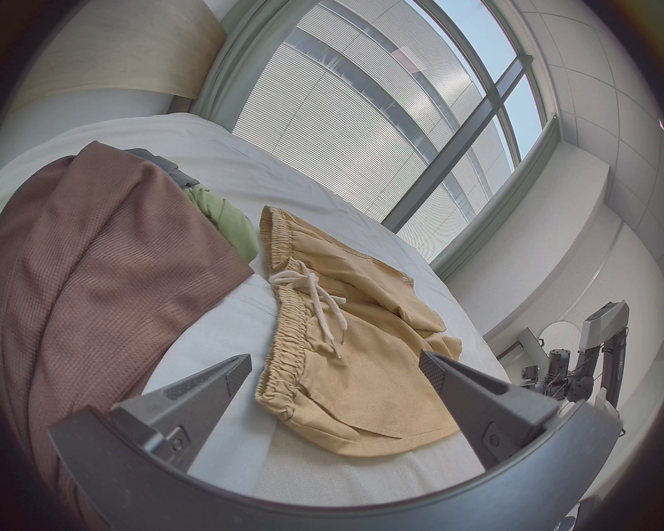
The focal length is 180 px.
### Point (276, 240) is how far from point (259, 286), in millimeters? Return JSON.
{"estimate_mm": 84}

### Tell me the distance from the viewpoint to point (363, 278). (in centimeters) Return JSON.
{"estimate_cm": 25.7}

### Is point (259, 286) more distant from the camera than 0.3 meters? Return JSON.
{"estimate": false}

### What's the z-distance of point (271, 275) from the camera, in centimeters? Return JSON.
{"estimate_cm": 21.3}

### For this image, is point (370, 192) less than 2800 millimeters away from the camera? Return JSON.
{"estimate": true}

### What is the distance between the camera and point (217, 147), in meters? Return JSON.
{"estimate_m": 0.449}

